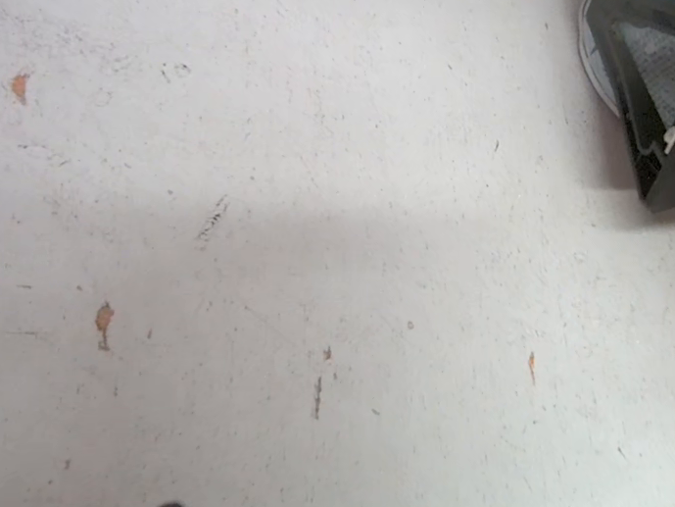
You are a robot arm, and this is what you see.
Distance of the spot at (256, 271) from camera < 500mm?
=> Yep.
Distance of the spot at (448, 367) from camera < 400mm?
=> Yep.
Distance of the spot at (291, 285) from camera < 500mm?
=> Yep.
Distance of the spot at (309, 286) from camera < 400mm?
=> Yep.
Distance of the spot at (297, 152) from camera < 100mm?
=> Nope.
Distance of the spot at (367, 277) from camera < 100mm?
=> Nope.
